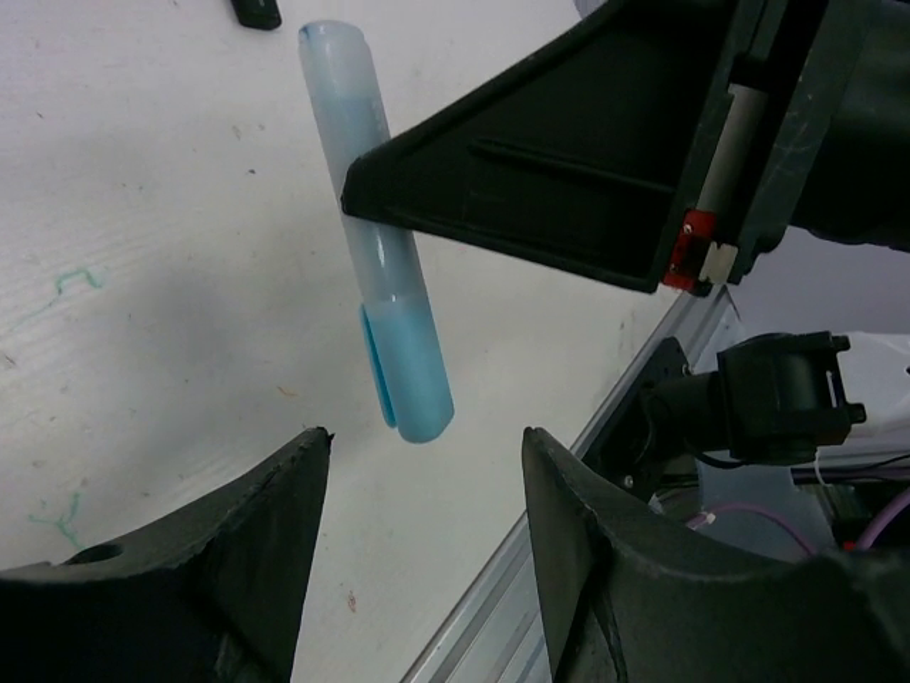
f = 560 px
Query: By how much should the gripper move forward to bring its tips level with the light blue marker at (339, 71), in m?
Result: 0.061
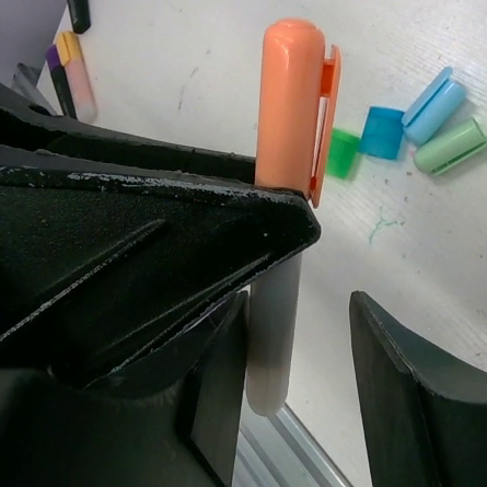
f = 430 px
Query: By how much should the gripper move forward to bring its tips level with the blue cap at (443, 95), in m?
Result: 0.132
